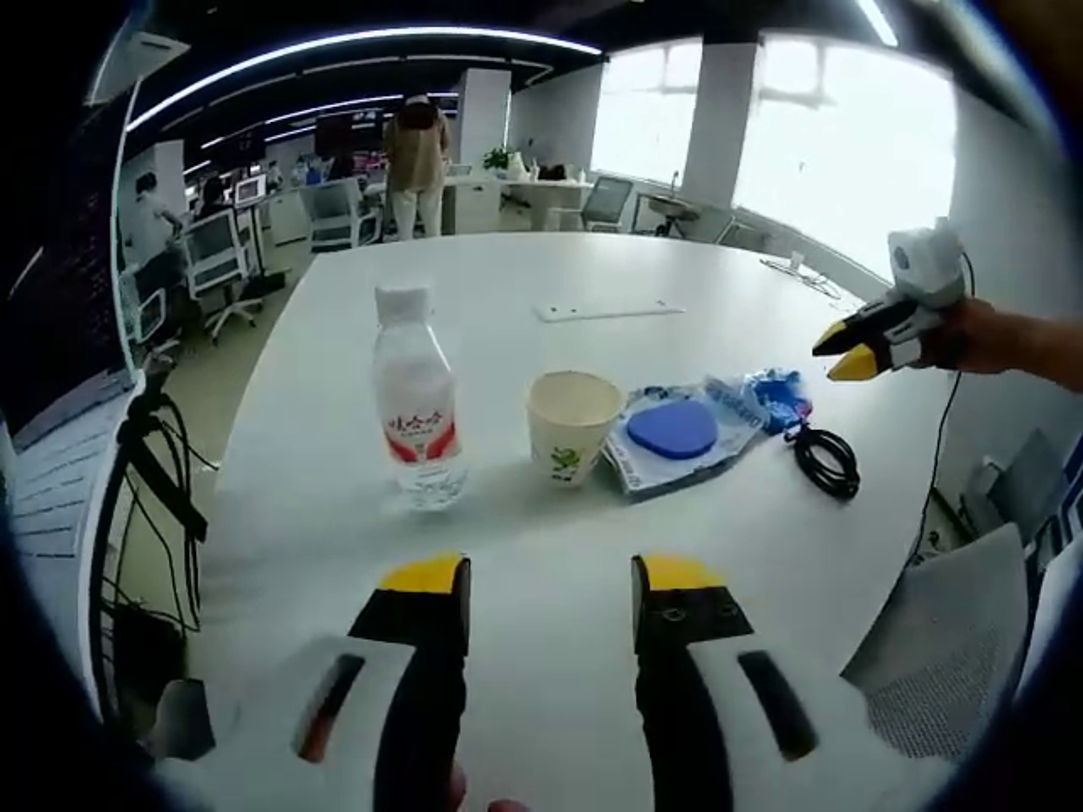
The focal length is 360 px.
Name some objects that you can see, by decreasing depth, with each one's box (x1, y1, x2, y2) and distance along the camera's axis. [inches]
- green potted plant: [482, 147, 511, 179]; 115.4 in
- office chair: [547, 176, 633, 233]; 91.6 in
- office chair: [301, 178, 382, 252]; 77.9 in
- white power strip: [533, 299, 687, 323]; 22.5 in
- blue white plastic packet: [743, 367, 812, 435]; 16.7 in
- blue oval object: [626, 401, 717, 460]; 13.8 in
- black coiled cable: [785, 423, 860, 501]; 12.1 in
- blue white plastic packet: [604, 377, 770, 501]; 12.0 in
- paper cup: [526, 370, 624, 487]; 11.6 in
- clear plastic water bottle: [374, 286, 467, 511]; 7.4 in

